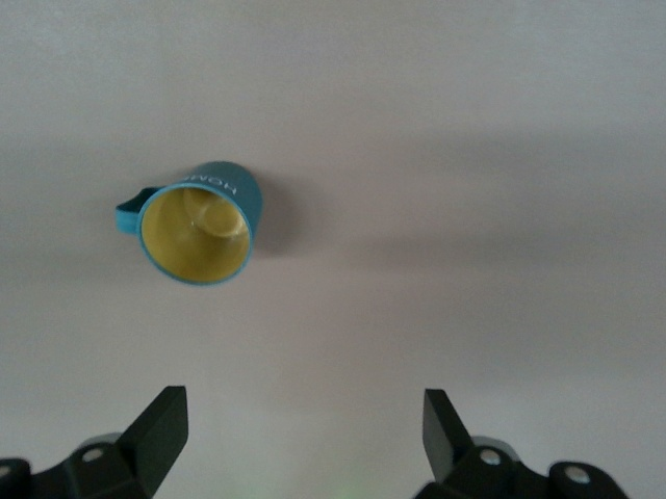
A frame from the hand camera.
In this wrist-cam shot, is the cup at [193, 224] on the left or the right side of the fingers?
Looks like left.
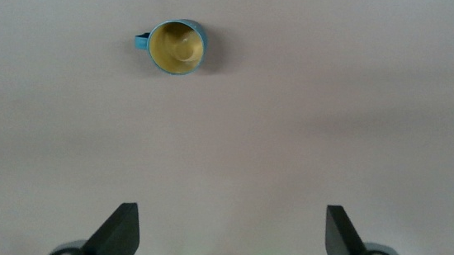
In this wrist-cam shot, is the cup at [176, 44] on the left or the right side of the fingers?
Looks like left.
